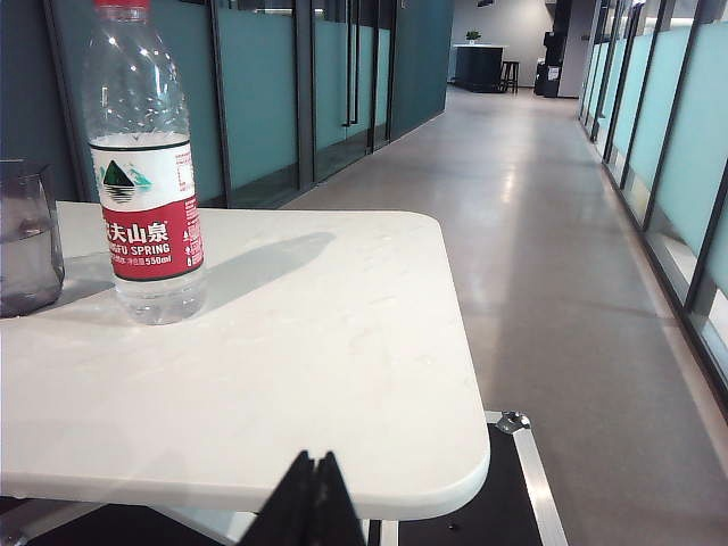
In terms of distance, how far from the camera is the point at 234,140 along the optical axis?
3.068 m

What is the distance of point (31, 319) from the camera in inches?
15.08

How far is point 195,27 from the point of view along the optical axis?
2609 millimetres

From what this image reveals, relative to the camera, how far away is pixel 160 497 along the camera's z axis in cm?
24.5

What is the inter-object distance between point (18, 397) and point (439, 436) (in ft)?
0.796

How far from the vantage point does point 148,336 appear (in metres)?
0.369

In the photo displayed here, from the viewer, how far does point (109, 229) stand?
350 mm

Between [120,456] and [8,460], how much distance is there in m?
0.054

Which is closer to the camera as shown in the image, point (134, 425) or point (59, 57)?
point (134, 425)

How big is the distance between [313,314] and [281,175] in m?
3.389

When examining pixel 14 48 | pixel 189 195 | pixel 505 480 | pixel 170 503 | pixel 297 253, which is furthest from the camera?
pixel 14 48

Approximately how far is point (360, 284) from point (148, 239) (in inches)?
7.12

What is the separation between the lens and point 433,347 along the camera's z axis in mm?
365

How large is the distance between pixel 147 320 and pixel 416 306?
206mm

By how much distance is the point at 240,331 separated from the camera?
1.239 ft

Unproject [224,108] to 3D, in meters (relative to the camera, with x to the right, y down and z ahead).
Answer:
(-0.821, -0.916, 2.920)

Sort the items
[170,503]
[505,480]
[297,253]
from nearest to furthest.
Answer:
[170,503], [297,253], [505,480]

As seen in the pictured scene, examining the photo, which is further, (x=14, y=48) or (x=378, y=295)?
(x=14, y=48)

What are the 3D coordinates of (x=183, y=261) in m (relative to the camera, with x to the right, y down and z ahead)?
(-0.133, -0.007, 0.369)

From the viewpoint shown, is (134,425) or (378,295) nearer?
(134,425)

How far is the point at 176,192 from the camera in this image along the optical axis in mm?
350

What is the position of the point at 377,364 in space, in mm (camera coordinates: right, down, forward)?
(4, 62, 344)

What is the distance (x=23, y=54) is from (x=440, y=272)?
1.890 m
